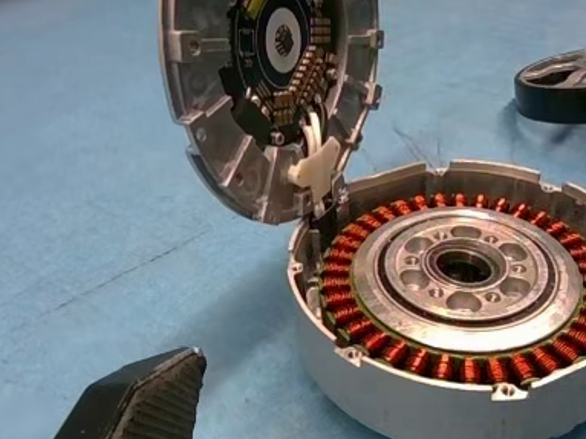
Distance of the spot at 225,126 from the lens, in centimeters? Approximately 13.2 centimeters.
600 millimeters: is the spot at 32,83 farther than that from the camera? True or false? False.
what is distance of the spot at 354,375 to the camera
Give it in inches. Approximately 5.0 inches.
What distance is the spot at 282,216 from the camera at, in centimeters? Approximately 15.4 centimeters.
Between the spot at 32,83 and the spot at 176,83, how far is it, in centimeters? Approximately 25.9 centimeters.
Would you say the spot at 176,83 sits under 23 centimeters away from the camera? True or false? True.
